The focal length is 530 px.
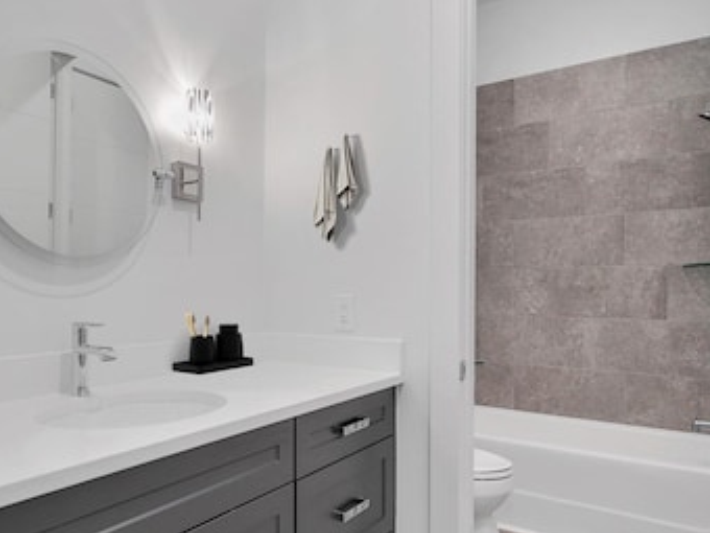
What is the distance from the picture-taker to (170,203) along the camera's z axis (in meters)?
1.74

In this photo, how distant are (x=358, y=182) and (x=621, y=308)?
1.88m

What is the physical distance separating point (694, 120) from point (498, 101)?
1.10 meters

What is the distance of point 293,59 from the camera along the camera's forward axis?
196 cm

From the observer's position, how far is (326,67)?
1.86 metres

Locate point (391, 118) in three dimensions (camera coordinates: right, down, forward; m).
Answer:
(0.12, -0.47, 1.69)

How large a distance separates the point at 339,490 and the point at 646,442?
2038mm

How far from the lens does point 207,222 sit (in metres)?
1.84

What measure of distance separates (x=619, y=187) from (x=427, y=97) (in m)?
1.75

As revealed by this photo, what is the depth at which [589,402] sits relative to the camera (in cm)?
289

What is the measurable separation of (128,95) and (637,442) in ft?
9.19

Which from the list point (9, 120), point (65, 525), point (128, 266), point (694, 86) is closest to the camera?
point (65, 525)

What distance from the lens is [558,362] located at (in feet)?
9.87

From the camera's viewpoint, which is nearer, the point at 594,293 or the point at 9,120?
the point at 9,120

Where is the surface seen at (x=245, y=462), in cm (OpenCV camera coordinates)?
(-23, 42, 113)

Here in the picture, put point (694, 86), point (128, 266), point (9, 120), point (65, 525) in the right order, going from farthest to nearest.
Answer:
1. point (694, 86)
2. point (128, 266)
3. point (9, 120)
4. point (65, 525)

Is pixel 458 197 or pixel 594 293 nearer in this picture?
pixel 458 197

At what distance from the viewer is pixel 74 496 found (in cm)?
83

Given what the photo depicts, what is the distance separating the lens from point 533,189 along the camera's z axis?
314 cm

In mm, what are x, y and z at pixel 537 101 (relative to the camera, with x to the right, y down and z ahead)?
(1113, -991, 3138)

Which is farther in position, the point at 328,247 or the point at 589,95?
the point at 589,95

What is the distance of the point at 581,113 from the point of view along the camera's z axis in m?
2.98

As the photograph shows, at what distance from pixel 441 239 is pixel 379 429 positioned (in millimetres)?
598
